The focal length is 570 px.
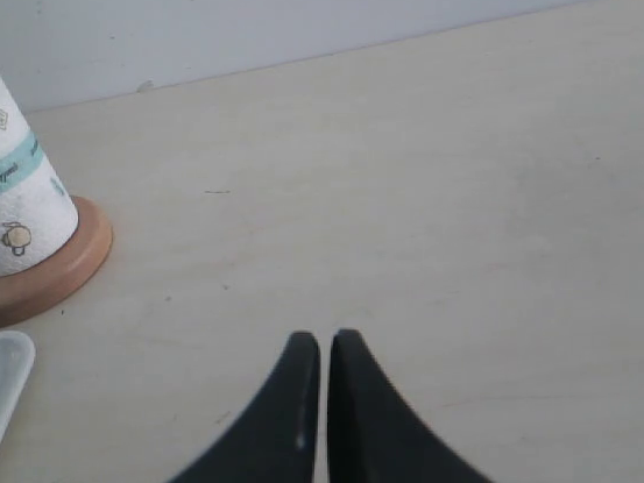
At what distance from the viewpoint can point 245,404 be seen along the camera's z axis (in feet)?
1.026

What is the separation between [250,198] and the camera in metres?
0.460

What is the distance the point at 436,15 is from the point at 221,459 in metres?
0.622

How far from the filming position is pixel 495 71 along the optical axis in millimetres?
539

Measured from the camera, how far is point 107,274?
1.387ft

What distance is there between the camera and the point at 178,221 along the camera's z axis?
456 millimetres

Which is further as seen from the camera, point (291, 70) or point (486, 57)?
point (291, 70)

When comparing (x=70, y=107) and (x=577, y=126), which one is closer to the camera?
(x=577, y=126)

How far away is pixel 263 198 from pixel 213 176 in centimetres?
6.7

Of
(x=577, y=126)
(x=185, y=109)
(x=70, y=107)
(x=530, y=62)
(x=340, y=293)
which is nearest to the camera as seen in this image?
(x=340, y=293)

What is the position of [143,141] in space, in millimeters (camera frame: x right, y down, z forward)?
(-178, -100, 574)

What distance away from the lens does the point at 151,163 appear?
0.537m

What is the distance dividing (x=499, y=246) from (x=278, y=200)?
17.4cm

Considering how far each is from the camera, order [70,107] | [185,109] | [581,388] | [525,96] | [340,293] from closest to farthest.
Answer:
[581,388], [340,293], [525,96], [185,109], [70,107]

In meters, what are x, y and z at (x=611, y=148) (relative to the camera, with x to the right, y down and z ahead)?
(0.211, -0.068, 0.416)

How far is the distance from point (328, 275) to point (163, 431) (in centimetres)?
13.4

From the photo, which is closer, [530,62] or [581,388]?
[581,388]

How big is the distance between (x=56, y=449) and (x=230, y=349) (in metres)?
0.103

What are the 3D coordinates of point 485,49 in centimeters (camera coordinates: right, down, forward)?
(16.6, -19.6, 57.8)

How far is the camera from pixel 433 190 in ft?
1.378

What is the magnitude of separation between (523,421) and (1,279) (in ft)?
1.138

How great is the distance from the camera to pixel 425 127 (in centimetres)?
48.9

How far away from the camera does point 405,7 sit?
1.999 feet
